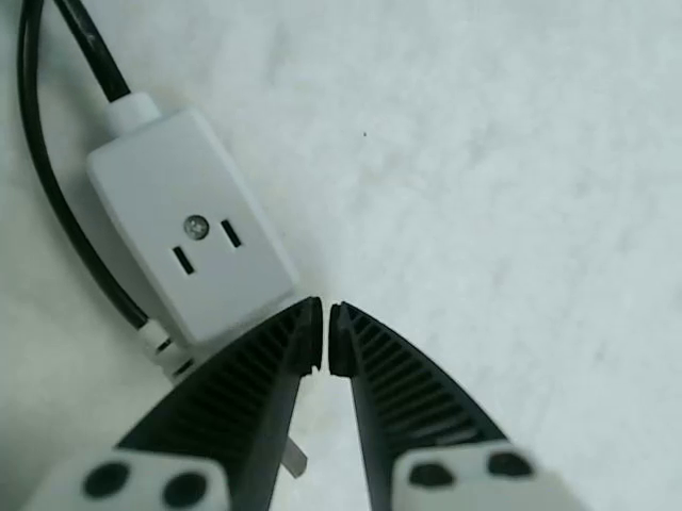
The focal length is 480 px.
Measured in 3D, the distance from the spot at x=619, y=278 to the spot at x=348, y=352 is 9.3 cm.
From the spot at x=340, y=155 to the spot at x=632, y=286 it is 10.0 cm.
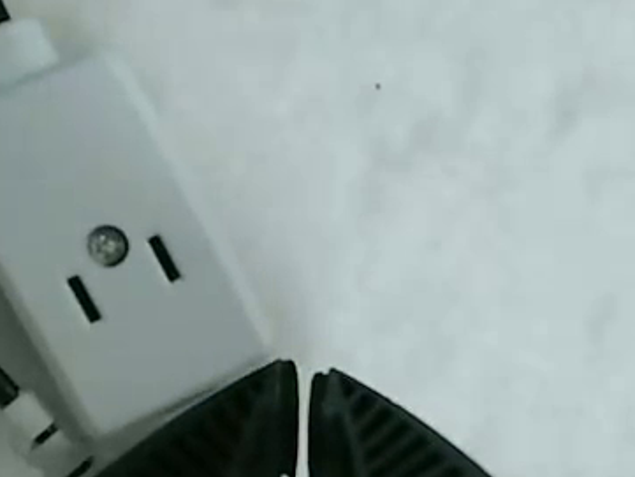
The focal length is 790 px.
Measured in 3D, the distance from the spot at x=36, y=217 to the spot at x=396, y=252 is 5.8 cm.
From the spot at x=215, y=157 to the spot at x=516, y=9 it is 5.8 cm.
